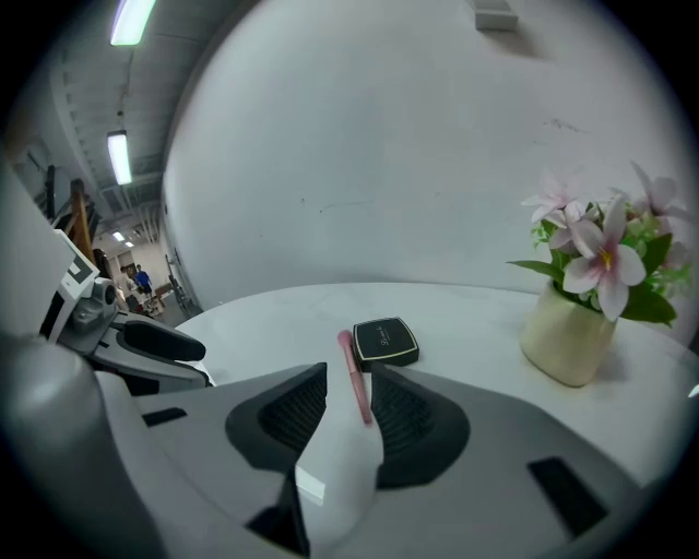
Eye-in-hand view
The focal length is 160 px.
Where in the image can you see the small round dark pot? There isn't a small round dark pot in this view.
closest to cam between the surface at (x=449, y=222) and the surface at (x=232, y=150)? the surface at (x=449, y=222)
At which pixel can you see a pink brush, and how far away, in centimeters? (x=354, y=368), 16 centimeters
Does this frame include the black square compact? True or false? true
